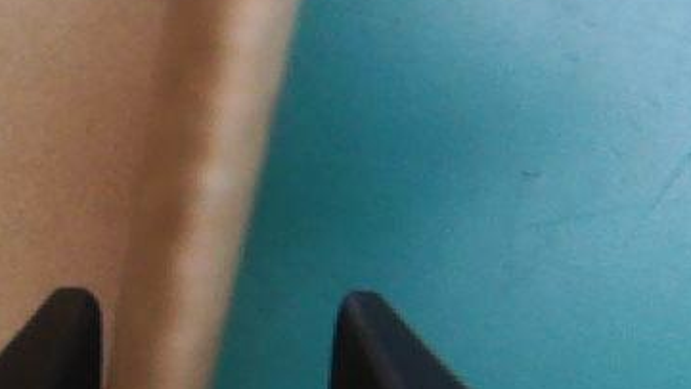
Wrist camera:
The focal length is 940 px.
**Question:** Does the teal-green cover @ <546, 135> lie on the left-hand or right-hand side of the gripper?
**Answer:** right

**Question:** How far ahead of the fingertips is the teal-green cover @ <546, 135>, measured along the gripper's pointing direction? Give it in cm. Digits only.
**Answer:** 3.3

